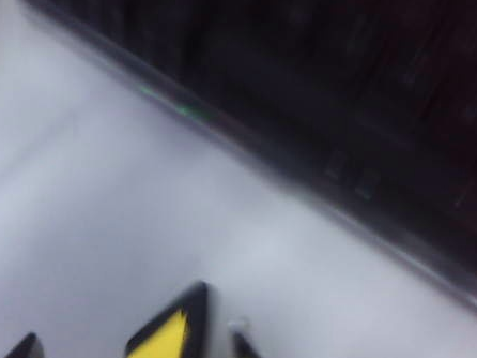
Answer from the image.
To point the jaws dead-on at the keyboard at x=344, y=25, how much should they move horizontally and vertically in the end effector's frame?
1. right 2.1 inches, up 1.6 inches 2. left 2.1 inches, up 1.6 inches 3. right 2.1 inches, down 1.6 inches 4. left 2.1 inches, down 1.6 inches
1.
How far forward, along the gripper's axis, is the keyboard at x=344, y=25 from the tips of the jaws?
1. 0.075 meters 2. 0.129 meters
1.
